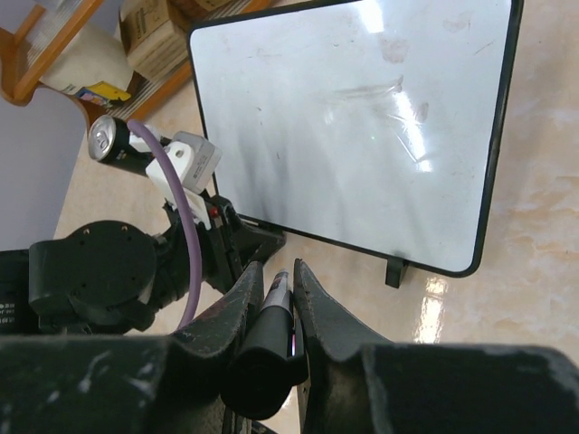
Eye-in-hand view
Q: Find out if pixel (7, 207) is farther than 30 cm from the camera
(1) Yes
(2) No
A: (1)
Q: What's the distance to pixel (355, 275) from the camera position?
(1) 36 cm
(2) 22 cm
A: (1)
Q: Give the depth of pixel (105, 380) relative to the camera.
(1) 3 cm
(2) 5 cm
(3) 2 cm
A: (1)
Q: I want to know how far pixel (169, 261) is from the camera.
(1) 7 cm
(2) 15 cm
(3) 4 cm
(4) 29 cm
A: (4)
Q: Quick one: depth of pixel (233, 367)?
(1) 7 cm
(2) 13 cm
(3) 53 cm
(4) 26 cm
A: (1)
